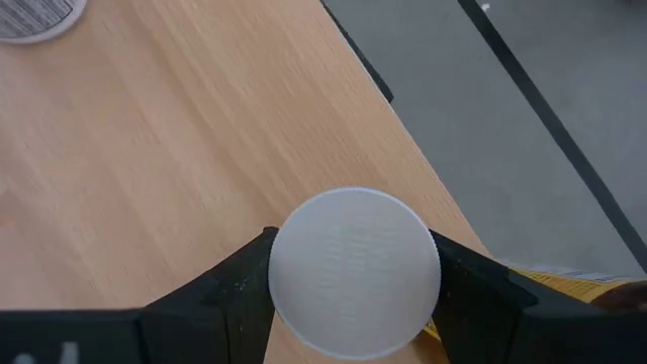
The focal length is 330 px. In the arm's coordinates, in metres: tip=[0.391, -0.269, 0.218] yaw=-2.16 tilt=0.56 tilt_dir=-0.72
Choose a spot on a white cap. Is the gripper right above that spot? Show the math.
White cap: at (356, 263)
Where the gripper would land: (353, 238)
Offset right in the picture ≈ -0.003 m
Offset up in the picture ≈ -0.007 m
Picture right, in the arm's axes = (cos(yaw), sin(yaw)) = (cos(-2.16), sin(-2.16)) = (-0.556, -0.831)
Picture up, in the arm's axes = (-sin(yaw), cos(yaw)) = (0.831, -0.556)
Move = offset right × picture right + offset up × picture up = -0.003 × (-0.556, -0.831) + (-0.007) × (0.831, -0.556) = (-0.004, 0.006) m
New position = tip + move = (0.391, -0.269) + (-0.004, 0.006) = (0.387, -0.263) m
Length of the move = √((-0.004)² + 0.006²) = 0.007 m
Lined up (within 0.02 m)? 0.007 < 0.02, so yes
